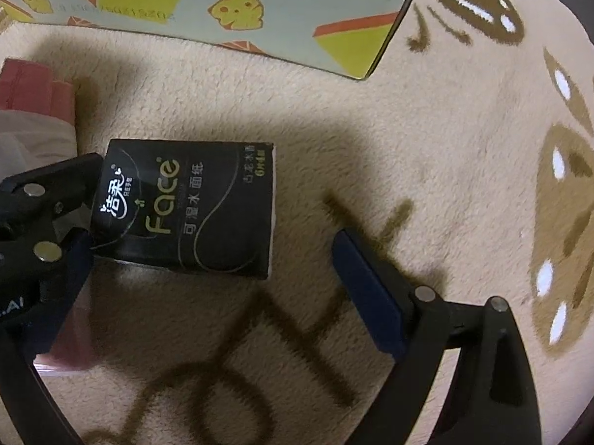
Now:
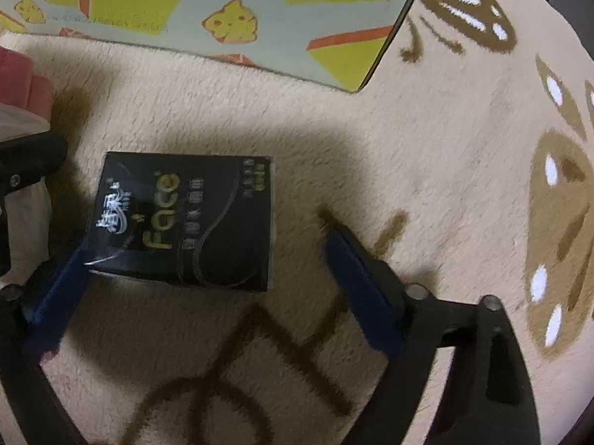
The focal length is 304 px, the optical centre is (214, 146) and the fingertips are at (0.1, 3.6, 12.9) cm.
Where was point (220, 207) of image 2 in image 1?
[220, 192]
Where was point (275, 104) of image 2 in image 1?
[281, 92]
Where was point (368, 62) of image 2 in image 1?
[373, 50]
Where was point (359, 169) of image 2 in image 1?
[364, 157]
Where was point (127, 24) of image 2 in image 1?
[134, 12]
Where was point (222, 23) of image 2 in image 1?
[229, 10]
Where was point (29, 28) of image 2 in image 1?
[37, 18]
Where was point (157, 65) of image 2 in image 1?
[164, 53]
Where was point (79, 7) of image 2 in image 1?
out of view
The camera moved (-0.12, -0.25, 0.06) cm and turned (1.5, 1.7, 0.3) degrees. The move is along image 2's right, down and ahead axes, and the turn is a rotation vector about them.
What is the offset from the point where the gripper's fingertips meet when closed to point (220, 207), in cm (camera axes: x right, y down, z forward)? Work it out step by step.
In image 1: (220, 192)
Lens distortion: small
With the camera's turn undone = (220, 192) rotated by (-1.5, -1.7, -0.3) degrees = (211, 200)
Parallax in x = 211 − 220 = -9 px, too small to triangulate
Depth by eye ≈ 9.2 cm
Right of the camera = (x − centre x) × depth ÷ focal length = (220 − 214) × 9.2 ÷ 304 = 0.2 cm
Down from the camera = (y − centre y) × depth ÷ focal length = (207 − 146) × 9.2 ÷ 304 = 1.8 cm
From the fingertips = (right, down, depth) − fingertips = (0.2, 1.8, 9.2) − (0.1, 3.6, 12.9) = (0.1, -1.8, -3.7) cm
Between the fingers? no
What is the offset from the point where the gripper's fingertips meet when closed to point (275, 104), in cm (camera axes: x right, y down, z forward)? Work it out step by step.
In image 1: (281, 92)
Lens distortion: small
With the camera's turn undone = (281, 92) rotated by (-1.5, -1.7, -0.3) degrees = (271, 100)
Parallax in x = 271 − 275 = -4 px, too small to triangulate
Depth by eye ≈ 13.3 cm
Right of the camera = (x − centre x) × depth ÷ focal length = (275 − 214) × 13.3 ÷ 304 = 2.7 cm
Down from the camera = (y − centre y) × depth ÷ focal length = (104 − 146) × 13.3 ÷ 304 = -1.8 cm
From the fingertips = (right, down, depth) − fingertips = (2.7, -1.8, 13.3) − (0.1, 3.6, 12.9) = (2.6, -5.4, 0.4) cm
Between the fingers? no
